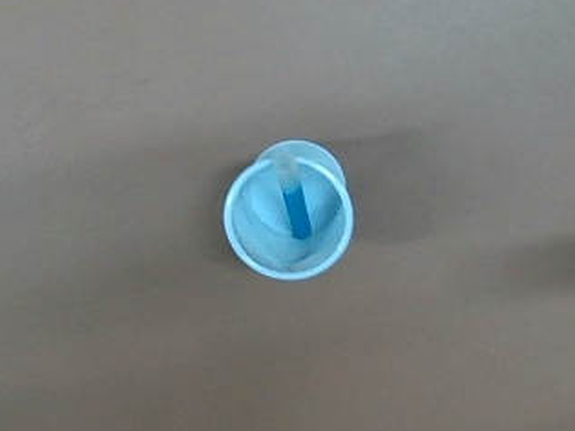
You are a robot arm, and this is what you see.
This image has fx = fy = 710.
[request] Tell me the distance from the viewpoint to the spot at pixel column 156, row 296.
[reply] 24.4in
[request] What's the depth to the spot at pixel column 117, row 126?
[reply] 23.2in
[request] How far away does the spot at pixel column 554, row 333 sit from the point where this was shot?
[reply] 23.6in
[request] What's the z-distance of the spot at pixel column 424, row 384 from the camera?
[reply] 24.3in
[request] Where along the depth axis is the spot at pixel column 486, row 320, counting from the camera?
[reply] 23.6in
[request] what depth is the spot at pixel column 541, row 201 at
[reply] 22.6in
